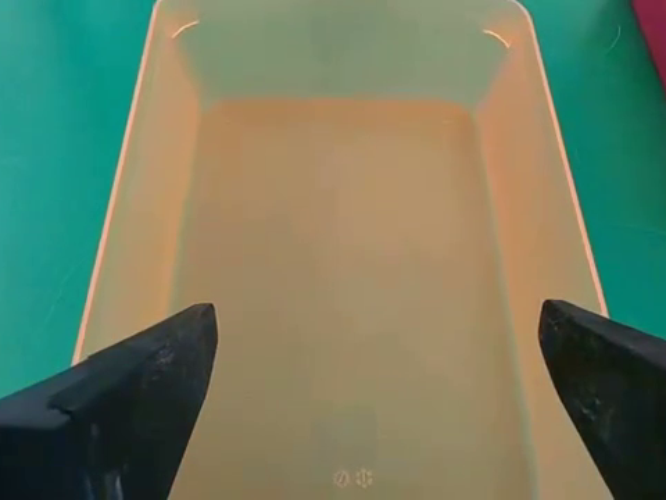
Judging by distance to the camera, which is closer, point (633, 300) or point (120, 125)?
point (633, 300)

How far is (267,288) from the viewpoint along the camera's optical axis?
0.766 feet

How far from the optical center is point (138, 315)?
0.637 ft

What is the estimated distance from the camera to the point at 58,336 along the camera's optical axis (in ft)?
0.724

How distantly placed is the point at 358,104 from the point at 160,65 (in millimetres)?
119

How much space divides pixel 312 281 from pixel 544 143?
128mm

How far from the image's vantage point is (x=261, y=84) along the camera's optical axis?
27.1 centimetres

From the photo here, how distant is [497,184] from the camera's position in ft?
0.823

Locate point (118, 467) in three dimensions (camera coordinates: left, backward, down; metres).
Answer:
(0.033, -0.068, 0.033)

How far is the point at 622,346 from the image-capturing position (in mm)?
80

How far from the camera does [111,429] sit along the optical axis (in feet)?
0.214

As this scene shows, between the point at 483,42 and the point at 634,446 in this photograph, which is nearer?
the point at 634,446

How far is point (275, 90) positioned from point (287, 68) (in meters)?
0.019

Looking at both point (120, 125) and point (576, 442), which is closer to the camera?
point (576, 442)

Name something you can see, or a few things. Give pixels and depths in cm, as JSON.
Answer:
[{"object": "tan basket", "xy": [346, 264], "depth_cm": 23.9}]

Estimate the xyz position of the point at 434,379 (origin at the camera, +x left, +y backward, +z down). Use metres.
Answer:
(-0.049, -0.216, 0.062)

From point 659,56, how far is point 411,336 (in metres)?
0.260

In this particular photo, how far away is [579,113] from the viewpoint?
0.944 feet
